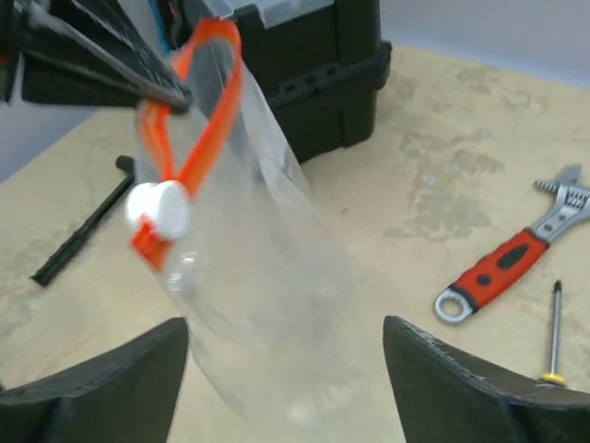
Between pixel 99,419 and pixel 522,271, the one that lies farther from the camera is pixel 522,271.
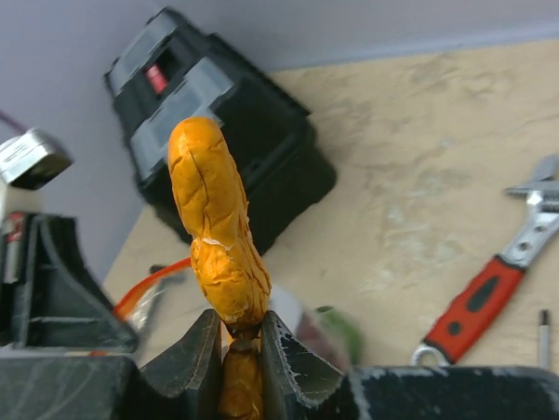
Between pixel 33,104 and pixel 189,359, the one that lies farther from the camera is pixel 33,104.
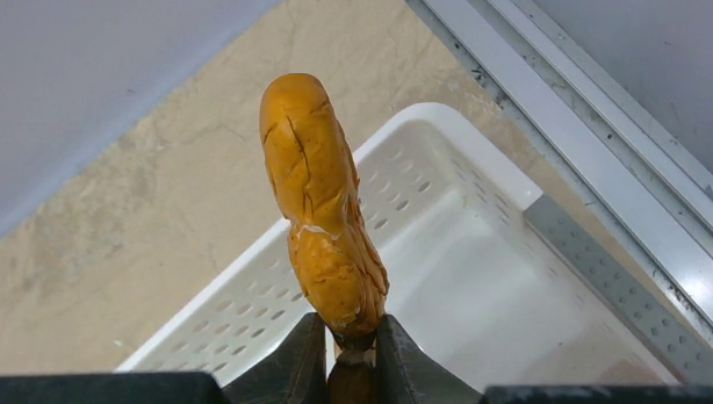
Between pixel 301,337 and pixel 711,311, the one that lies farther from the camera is pixel 711,311.
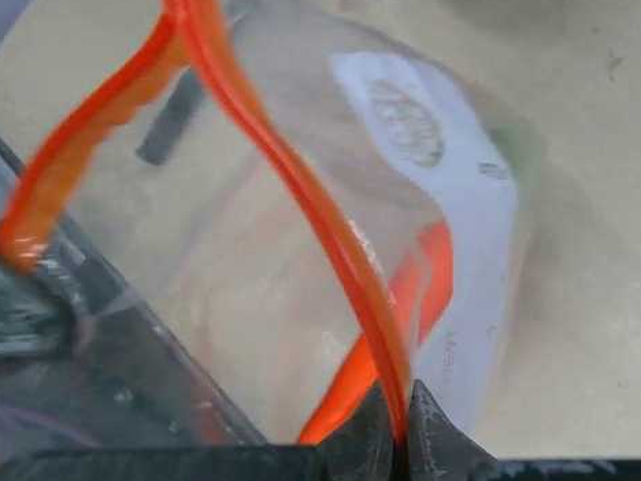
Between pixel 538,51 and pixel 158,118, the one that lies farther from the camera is pixel 158,118.
